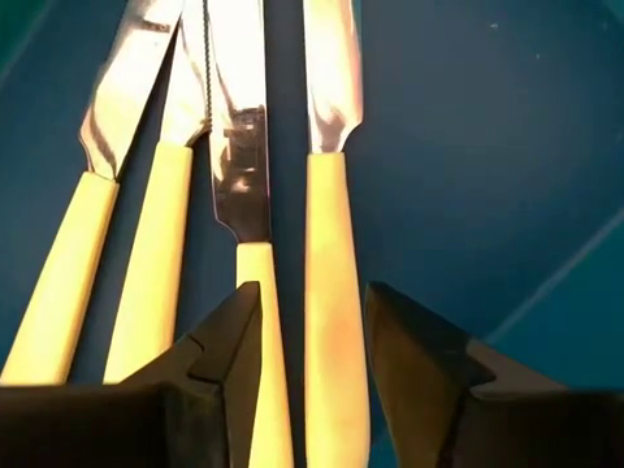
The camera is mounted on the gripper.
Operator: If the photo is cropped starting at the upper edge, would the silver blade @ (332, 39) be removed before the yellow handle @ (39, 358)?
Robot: Yes
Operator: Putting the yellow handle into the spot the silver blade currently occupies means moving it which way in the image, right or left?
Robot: Right
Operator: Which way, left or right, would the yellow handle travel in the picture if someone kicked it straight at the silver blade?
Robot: Right
